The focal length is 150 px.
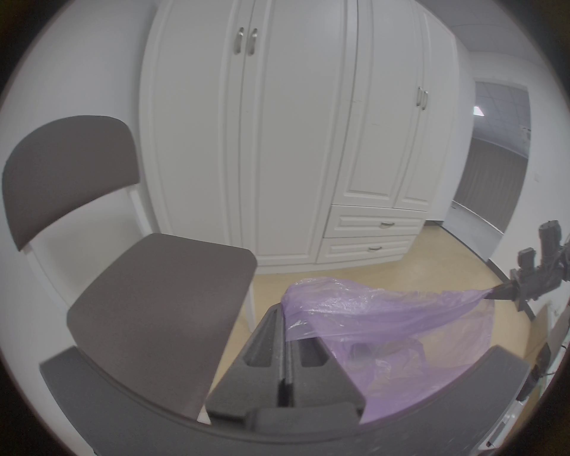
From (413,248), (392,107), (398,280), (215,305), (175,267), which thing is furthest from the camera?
(413,248)

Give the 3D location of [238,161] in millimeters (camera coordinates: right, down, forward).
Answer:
(-167, -245, 521)

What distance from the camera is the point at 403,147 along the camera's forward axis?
568 mm

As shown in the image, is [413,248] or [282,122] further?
[413,248]

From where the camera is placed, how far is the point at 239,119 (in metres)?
0.443

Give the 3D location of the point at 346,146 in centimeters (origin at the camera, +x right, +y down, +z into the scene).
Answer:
(24.9, -33.0, 54.5)

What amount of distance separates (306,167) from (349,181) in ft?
0.684

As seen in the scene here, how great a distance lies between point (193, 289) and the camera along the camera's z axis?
0.824 ft

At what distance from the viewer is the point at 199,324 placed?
0.196 m

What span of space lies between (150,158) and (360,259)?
1.217 meters

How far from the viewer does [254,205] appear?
624 millimetres

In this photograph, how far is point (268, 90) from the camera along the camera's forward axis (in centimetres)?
40.3

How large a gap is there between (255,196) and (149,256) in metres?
0.423

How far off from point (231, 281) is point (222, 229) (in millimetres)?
425

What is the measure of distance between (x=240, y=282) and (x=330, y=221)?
55.4cm

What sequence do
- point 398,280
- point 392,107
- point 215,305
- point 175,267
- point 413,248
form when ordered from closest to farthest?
point 215,305 < point 175,267 < point 392,107 < point 398,280 < point 413,248

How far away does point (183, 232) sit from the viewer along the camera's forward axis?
0.632 m

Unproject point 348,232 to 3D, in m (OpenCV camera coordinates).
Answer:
(0.341, 0.020, 0.781)

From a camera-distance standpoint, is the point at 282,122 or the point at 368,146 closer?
the point at 282,122

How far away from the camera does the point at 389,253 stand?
959 mm

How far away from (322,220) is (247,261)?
472mm

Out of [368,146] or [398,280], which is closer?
[368,146]

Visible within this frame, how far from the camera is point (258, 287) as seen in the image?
0.782m
